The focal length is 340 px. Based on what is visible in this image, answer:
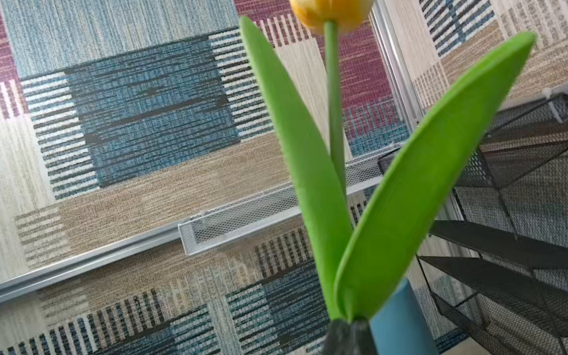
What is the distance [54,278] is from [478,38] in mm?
773

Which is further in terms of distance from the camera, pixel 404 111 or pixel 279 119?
pixel 404 111

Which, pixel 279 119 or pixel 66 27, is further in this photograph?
pixel 66 27

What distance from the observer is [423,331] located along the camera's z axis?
0.448 m

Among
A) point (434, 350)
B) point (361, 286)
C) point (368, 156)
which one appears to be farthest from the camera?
point (368, 156)

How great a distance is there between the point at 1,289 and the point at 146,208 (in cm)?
23.1

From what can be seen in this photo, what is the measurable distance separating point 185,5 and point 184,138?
0.248 meters

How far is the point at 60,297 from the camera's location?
0.691 metres

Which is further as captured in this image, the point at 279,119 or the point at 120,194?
the point at 120,194

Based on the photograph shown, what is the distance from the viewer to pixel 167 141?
27.54 inches

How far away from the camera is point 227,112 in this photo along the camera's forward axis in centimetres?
70.5

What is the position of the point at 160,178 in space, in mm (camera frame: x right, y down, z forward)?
(-223, -2, 700)

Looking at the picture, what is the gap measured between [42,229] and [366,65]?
0.667m

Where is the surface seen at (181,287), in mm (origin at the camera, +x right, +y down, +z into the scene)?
(-180, 187, 700)

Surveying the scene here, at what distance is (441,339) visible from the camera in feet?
2.271

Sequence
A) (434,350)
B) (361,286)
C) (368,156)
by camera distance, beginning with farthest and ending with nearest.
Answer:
(368,156), (434,350), (361,286)

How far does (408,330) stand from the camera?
441 millimetres

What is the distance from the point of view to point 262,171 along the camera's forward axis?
70.8 centimetres

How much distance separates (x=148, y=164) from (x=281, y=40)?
0.345m

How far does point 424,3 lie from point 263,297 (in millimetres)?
597

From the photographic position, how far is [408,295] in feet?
1.483

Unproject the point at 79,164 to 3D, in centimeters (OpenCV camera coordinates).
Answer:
(-35.6, -2.6, 69.3)

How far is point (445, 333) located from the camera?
691 millimetres
